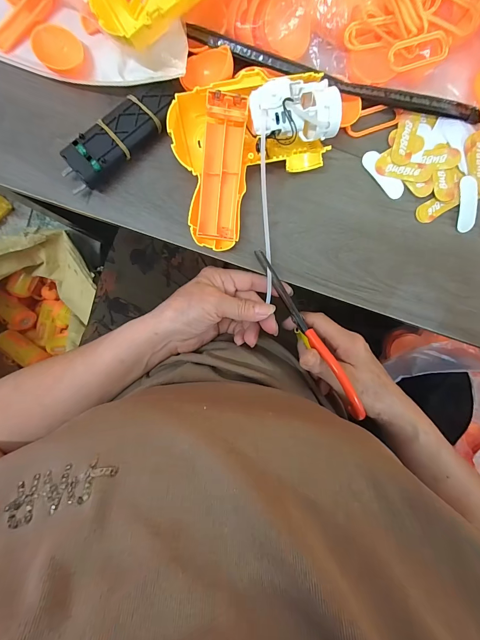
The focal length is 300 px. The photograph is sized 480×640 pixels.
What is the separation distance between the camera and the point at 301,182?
0.282m

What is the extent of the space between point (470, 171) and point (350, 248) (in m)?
0.134

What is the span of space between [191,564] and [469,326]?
323 millimetres

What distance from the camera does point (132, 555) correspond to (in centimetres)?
13.1

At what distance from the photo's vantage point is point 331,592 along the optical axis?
0.421ft

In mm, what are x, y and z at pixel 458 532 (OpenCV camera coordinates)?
(116, 113, 159)

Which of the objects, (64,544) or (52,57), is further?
(52,57)

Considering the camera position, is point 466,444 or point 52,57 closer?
point 52,57

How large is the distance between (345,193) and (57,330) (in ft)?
2.615

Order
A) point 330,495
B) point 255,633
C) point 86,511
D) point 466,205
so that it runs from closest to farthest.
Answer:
point 255,633 → point 86,511 → point 330,495 → point 466,205

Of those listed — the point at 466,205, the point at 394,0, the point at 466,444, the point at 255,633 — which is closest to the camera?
the point at 255,633

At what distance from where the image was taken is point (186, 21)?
241 mm

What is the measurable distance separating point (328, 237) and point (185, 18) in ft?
0.696

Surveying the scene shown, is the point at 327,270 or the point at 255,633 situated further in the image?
the point at 327,270

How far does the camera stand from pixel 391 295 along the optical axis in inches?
11.70

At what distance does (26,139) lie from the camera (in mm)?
259

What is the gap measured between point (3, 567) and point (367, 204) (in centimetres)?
34.8

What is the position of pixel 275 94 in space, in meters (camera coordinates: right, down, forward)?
(0.028, -0.176, 0.235)

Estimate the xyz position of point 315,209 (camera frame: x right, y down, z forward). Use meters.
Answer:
(0.071, -0.105, 0.284)

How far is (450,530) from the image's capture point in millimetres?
160

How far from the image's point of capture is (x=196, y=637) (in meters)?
0.114

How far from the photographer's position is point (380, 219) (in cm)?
28.8

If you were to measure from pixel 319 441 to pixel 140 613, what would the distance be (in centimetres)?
11.9
